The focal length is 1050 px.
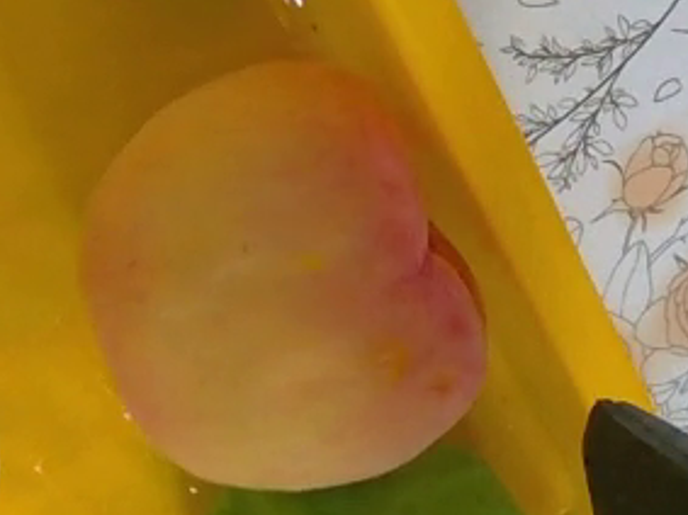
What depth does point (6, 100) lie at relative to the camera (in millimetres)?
217

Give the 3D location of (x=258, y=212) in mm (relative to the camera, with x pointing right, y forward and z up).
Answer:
(-14, 168, 7)

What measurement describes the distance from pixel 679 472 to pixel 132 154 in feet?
0.355

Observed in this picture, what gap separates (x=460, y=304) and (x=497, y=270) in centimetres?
1.4

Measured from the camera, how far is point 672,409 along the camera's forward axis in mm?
279

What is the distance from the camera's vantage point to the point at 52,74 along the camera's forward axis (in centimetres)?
21.7

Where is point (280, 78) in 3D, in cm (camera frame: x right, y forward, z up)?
(-1.1, 18.2, 3.1)

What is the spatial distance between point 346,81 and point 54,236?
8.4cm

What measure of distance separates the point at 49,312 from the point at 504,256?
0.107 metres

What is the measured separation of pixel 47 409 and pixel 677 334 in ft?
0.516

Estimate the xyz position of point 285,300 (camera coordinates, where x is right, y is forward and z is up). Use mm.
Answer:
(-10, 168, -7)

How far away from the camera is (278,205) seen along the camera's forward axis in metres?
0.167

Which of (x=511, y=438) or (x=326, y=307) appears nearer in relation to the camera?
(x=326, y=307)

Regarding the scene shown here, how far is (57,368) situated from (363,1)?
0.389 ft

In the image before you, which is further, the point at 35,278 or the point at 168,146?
the point at 35,278

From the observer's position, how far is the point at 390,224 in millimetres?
170

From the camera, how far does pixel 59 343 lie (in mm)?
237

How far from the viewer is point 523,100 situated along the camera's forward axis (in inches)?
9.54

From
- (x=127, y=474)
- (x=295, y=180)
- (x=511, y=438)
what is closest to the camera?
(x=295, y=180)

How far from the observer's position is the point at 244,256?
0.550 feet

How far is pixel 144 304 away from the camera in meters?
0.175

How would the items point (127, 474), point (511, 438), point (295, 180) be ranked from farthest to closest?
point (127, 474), point (511, 438), point (295, 180)
